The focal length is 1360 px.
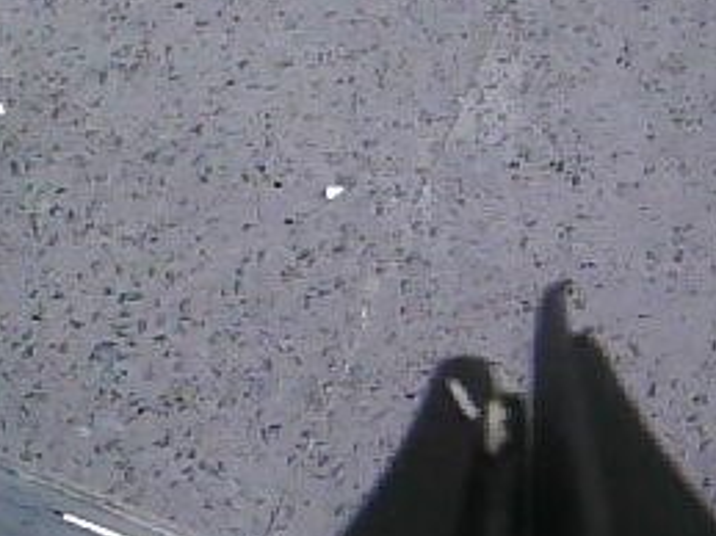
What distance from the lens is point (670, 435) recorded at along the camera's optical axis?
1.028 ft

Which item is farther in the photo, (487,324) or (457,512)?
(487,324)

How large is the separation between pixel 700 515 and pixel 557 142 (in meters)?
0.258

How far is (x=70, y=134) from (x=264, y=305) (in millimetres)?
69

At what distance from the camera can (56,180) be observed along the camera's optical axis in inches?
13.68

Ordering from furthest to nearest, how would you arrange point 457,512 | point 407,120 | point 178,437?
point 407,120 > point 178,437 > point 457,512

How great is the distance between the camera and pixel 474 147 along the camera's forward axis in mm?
340

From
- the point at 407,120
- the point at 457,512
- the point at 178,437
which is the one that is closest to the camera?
the point at 457,512

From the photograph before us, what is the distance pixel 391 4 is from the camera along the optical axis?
357mm

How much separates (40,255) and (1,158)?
0.096 ft

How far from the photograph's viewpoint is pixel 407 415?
31.9 cm

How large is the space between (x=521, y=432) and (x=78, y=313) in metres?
0.246

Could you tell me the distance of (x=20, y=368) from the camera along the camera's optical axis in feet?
1.086

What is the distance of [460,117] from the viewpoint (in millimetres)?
344

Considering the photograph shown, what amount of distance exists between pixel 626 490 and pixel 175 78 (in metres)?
0.279

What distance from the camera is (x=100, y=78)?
1.167ft

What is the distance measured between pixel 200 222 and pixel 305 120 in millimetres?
37

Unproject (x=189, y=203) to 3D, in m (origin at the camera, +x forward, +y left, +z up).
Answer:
(0.341, 0.041, 0.016)

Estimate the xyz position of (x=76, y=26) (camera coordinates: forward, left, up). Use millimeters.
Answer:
(362, 74, 64)

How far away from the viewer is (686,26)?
1.145 ft

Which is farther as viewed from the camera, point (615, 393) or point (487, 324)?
point (487, 324)

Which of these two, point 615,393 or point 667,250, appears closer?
point 615,393

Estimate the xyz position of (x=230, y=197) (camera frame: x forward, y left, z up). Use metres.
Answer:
(0.341, 0.031, 0.018)
